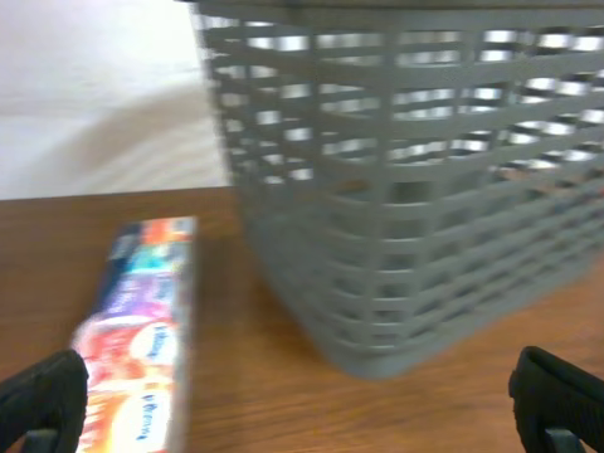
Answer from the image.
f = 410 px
Q1. Looking at this photo, what's the depth of the point at [161, 214]?
A1. Somewhere near 55.0 cm.

Q2. Estimate depth: the point at [84, 313].
A2. Approximately 37.6 cm.

Q3. The point at [120, 131] closer than the point at [383, 419]? Return a boolean.
A3. false

Q4. Tell me how far into the scene the colourful long box at pixel [137, 334] sits, measured from the camera.
A4. About 27.2 cm.

Q5. Is the point at [28, 136] farther from the camera than the point at [32, 359], or is it the other way around?
A5. The point at [28, 136] lies farther out.

Q6. Has the point at [453, 264] got more than 42 cm of space between it and the camera? Return a boolean.
A6. false

